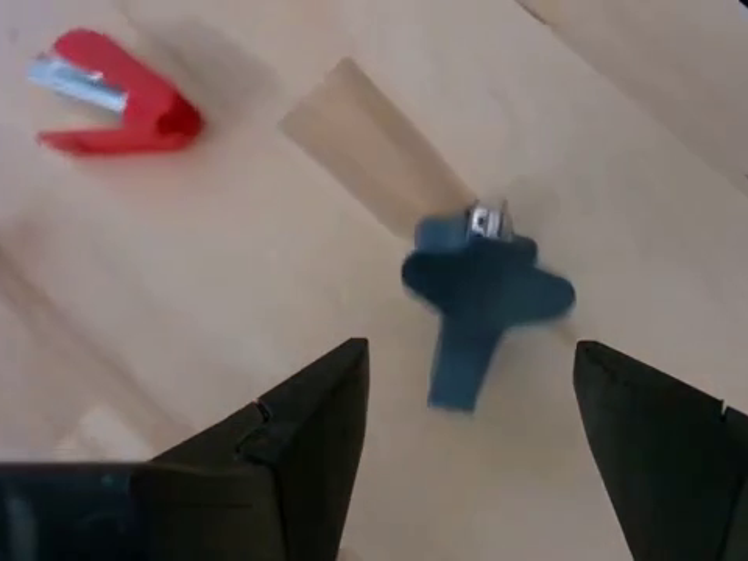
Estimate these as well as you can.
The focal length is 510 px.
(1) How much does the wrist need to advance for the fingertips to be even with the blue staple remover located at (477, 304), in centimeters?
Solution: 1.3
